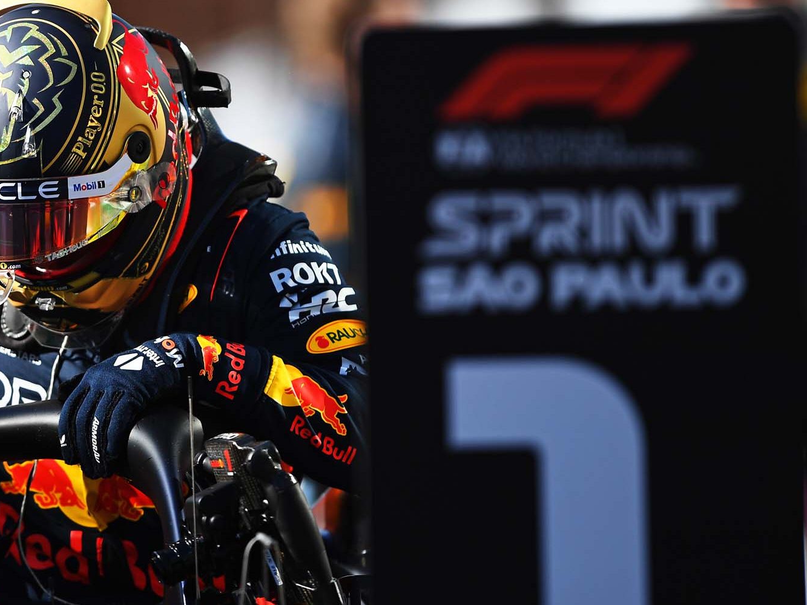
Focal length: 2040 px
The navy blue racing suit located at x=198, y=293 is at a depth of 1.97 metres.
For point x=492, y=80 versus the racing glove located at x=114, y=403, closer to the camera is point x=492, y=80.
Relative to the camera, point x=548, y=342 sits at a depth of 1.24 metres.
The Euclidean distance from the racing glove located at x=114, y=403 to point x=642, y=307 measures 0.54 metres.
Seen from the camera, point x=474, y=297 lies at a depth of 1.24 metres.
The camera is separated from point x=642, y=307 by 1.24 metres.
